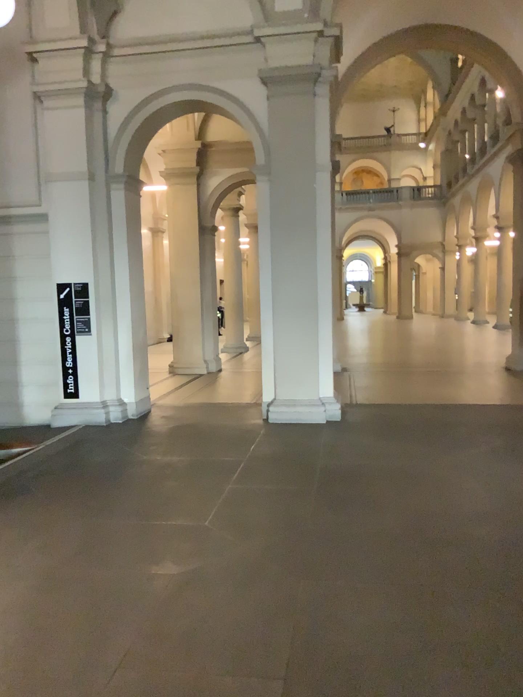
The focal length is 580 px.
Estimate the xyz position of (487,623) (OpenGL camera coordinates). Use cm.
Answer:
(107, -133, -271)

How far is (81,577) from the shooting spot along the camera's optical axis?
10.6ft

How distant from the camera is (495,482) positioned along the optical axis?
4.61 m

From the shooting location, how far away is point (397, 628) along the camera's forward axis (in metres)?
2.69

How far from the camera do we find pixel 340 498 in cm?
438

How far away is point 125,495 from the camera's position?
457 centimetres

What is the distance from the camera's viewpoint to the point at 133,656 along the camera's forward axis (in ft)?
8.31

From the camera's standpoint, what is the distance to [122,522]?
402cm

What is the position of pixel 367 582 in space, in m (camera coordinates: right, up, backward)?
(0.58, -1.30, -3.10)

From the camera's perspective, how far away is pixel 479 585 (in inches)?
120

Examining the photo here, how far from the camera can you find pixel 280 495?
4.48 metres

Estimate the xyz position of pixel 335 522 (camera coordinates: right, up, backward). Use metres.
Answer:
(0.51, -1.24, -3.92)

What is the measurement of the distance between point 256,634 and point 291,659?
9.2 inches

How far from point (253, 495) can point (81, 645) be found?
2043 millimetres
